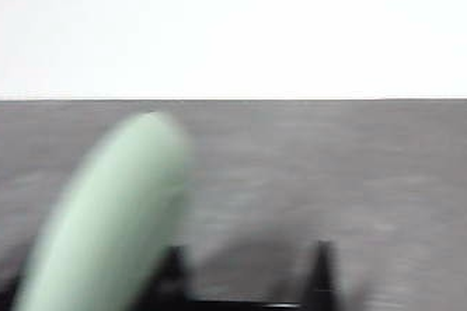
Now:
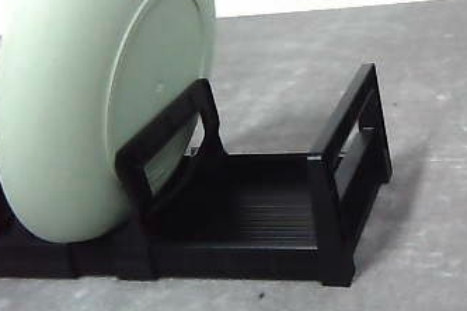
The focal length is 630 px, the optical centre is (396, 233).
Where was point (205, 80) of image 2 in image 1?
[176, 245]
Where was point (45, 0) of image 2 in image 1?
[55, 261]
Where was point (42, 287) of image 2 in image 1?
out of view
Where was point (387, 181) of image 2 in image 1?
out of view
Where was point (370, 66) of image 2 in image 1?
[324, 243]
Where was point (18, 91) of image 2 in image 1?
out of view
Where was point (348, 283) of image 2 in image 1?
out of view
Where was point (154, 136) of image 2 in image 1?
out of view
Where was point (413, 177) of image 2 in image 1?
out of view
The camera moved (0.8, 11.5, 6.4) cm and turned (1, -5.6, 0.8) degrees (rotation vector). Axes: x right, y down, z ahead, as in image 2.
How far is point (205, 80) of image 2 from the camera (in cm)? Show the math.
In image 1: (176, 245)
Lens distortion: small
Corrected for the turn = (176, 245) rotated by (-1, 5.6, -0.8) degrees = (243, 258)
Shift in y = 258 - 80 = 178 px
Pixels from centre = 258 - 233 = 25 px
Depth = (focal length · move down - pixels from centre · move ahead) / shift = (630 · 11.5 - 25 · 6.4) / 178 = (7245 - 160) / 178 = 7085 / 178 = 39.8 cm
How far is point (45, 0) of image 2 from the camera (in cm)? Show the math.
In image 1: (55, 261)
Lens distortion: small
Corrected for the turn = (55, 261) rotated by (-1, 5.6, -0.8) degrees = (131, 275)
Shift in y = 275 - 0 = 275 px
Pixels from centre = 275 - 233 = 42 px
Depth = (focal length · move down - pixels from centre · move ahead) / shift = (630 · 11.5 - 42 · 6.4) / 275 = (7245 - 268.8) / 275 = 6976.2 / 275 = 25.4 cm
